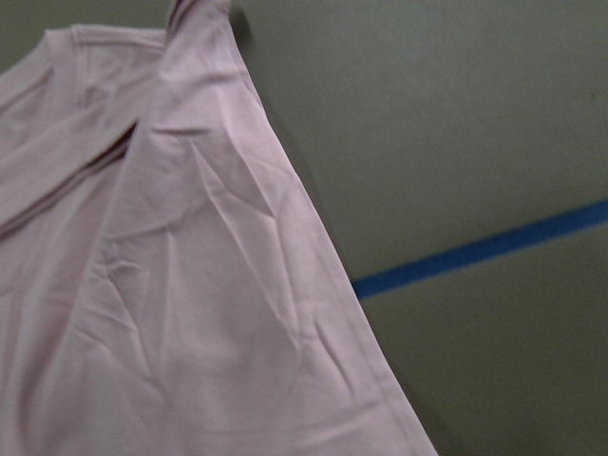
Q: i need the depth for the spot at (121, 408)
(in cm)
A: It's about 23.3 cm away.
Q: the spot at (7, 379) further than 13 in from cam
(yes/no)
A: no
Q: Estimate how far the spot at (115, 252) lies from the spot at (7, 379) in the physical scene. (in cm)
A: Roughly 9.9 cm in a straight line.
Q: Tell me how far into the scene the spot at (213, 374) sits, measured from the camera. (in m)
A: Roughly 0.224 m from the viewpoint.
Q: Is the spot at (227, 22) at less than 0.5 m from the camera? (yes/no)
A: yes
